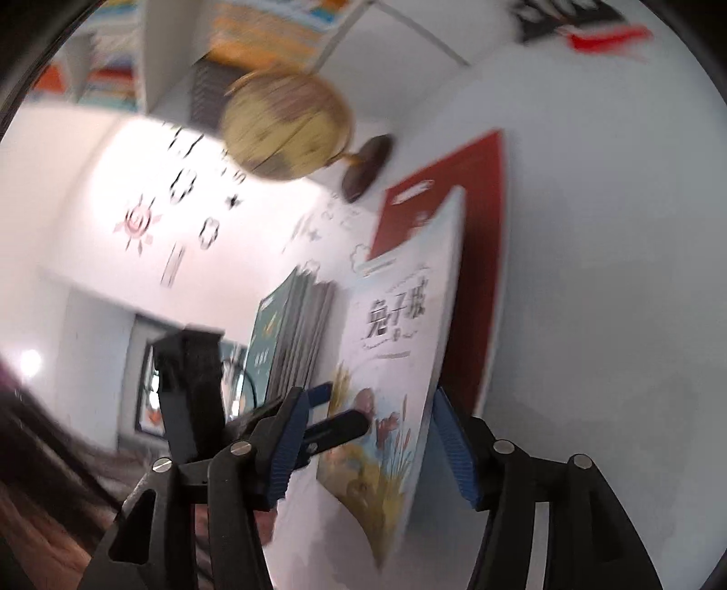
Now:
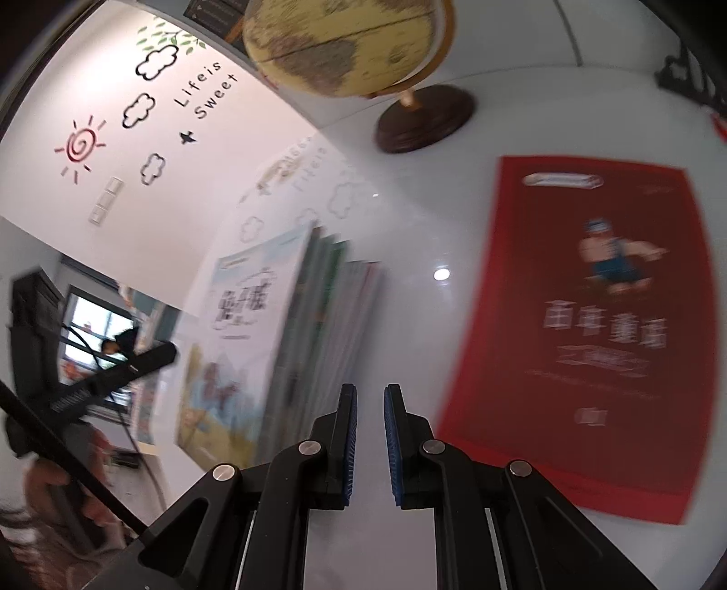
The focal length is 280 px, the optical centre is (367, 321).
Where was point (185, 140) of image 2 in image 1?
[232, 203]
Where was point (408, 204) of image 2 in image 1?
[349, 239]
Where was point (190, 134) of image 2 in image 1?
[236, 197]
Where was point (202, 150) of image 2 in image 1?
[250, 210]
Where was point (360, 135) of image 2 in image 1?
[339, 190]
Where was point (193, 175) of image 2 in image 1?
[246, 232]
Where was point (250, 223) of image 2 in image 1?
[286, 268]
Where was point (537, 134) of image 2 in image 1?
[413, 159]
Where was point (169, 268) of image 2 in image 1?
[240, 314]
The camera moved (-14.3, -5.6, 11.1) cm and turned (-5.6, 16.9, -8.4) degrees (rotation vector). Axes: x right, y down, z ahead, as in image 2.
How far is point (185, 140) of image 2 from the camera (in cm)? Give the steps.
In image 1: (232, 203)
Lens distortion: too large to triangulate
Estimated depth ≈ 97.8 cm
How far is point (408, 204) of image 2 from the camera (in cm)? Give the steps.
In image 1: (349, 239)
Lens distortion: too large to triangulate
Estimated depth ≈ 22.2 cm
